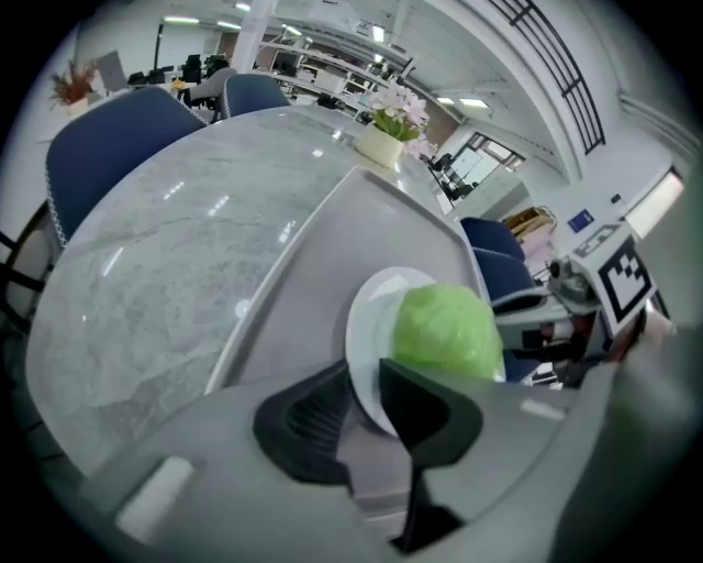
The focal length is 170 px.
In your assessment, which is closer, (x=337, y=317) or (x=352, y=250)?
(x=337, y=317)

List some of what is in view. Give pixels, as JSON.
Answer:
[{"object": "vegetable", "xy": [446, 329]}, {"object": "thin dish", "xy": [368, 329]}]

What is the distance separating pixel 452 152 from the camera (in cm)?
401.1

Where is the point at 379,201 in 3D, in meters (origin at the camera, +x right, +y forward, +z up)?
(0.032, 0.238, 0.119)

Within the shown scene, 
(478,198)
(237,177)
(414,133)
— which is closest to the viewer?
(237,177)

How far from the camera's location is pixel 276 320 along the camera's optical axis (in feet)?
0.351

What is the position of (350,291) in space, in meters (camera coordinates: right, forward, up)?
(-0.006, 0.143, -0.011)

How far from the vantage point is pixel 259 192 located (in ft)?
0.539

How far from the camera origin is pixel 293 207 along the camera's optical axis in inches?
6.99

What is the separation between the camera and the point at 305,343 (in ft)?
0.355

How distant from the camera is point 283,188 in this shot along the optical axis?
18.5 centimetres

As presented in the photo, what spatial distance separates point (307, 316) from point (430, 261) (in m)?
0.184

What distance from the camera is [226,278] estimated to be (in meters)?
0.109

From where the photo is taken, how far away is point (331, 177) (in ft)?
0.798

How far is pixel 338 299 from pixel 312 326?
3.1cm

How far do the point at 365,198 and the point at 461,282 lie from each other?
7.83 inches

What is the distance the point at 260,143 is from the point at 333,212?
21.4 cm
